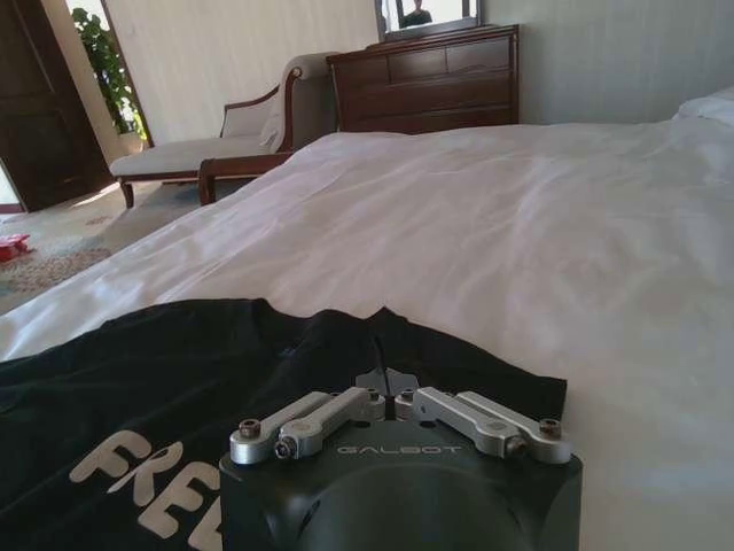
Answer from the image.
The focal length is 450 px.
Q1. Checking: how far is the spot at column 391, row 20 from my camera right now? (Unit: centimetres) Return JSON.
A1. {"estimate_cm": 301.7}

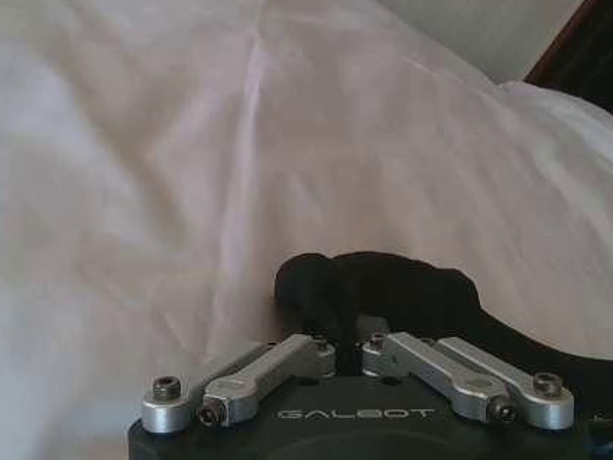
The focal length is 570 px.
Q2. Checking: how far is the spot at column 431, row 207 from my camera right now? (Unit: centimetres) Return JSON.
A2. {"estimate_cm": 38.8}

